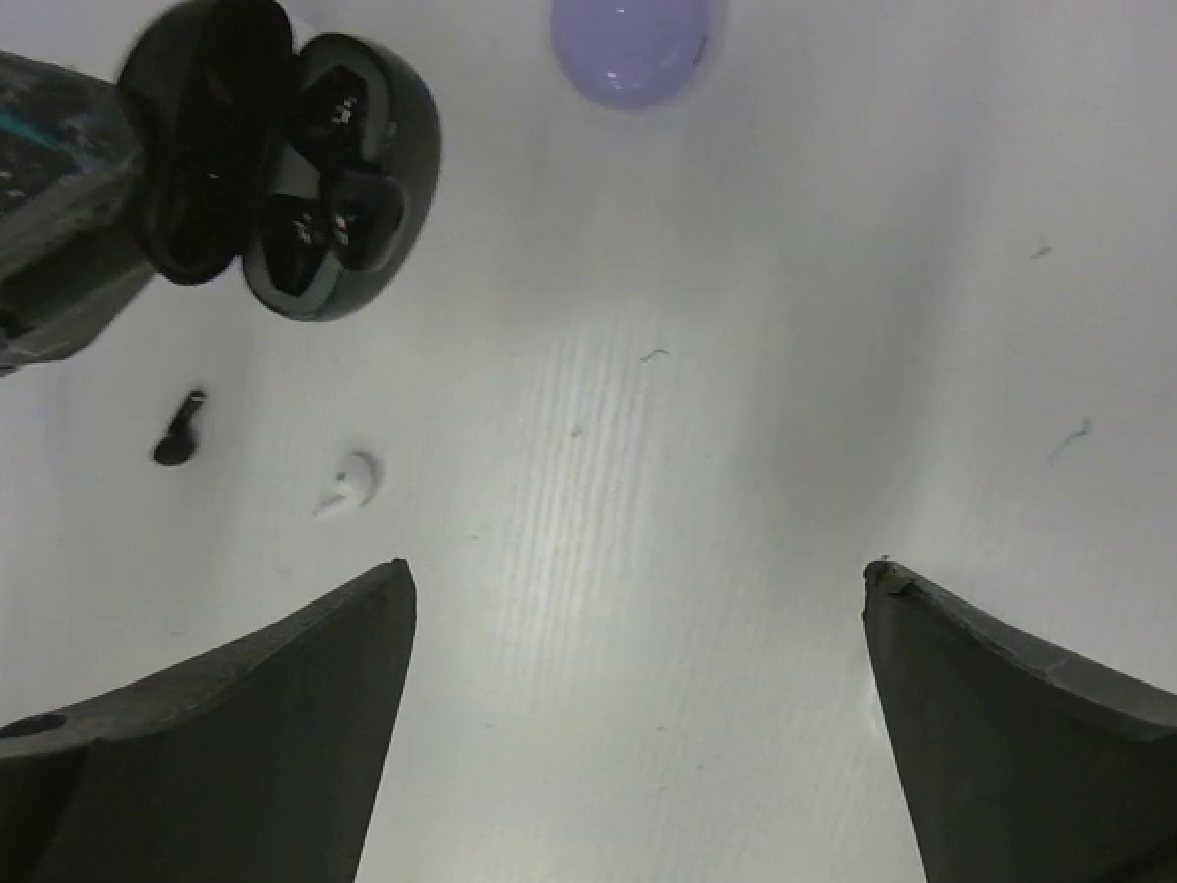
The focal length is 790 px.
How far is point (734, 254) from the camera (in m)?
0.261
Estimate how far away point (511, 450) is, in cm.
29.1
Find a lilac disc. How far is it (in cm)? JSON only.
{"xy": [629, 51], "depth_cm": 23.9}
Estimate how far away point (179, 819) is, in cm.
7.4
